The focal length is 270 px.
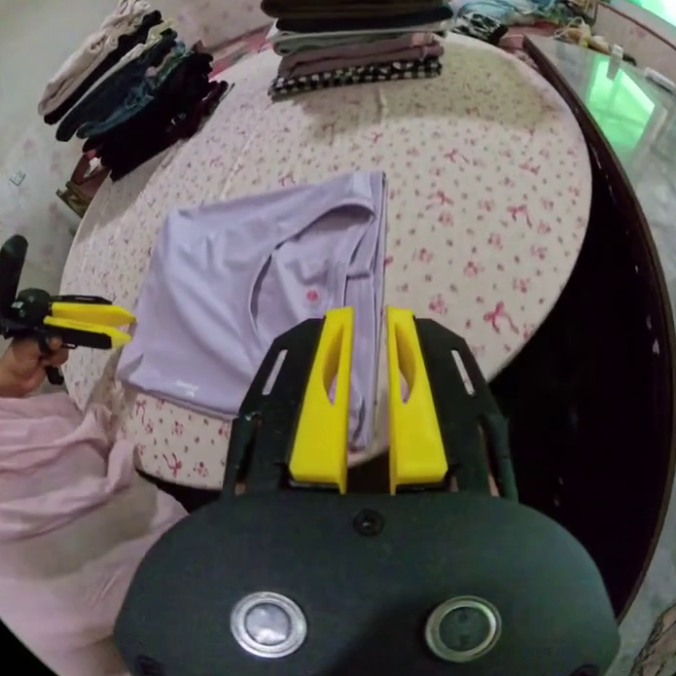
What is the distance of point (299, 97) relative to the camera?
53.8 cm

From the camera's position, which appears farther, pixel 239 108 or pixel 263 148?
pixel 239 108

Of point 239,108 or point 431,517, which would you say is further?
point 239,108

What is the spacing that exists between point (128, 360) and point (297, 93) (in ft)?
2.49

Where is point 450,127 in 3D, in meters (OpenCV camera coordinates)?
(0.198, -0.378, 0.371)

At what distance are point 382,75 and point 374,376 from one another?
700 mm

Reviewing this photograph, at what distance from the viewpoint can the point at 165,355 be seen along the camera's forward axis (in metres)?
0.40

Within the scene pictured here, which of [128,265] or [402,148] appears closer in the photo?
[402,148]

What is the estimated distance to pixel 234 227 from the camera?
433mm

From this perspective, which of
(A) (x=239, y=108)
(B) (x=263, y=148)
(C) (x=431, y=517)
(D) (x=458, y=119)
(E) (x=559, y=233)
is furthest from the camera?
(A) (x=239, y=108)

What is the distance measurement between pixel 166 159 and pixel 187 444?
823 millimetres

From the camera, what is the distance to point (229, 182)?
19.13 inches

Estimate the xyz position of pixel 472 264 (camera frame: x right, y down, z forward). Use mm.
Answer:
(164, -89, 299)

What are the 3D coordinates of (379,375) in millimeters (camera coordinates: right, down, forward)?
(45, 42, 296)

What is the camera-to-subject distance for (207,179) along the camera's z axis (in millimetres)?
519

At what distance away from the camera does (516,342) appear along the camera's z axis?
10.26 inches

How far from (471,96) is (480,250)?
418 mm

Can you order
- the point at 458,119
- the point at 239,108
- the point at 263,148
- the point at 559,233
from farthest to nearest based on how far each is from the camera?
the point at 239,108 → the point at 263,148 → the point at 458,119 → the point at 559,233

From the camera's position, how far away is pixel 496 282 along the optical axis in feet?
0.93

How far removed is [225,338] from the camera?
372 mm

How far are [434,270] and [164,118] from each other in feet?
3.06

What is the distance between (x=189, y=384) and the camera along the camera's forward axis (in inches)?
14.58

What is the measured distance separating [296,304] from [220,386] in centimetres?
15.2
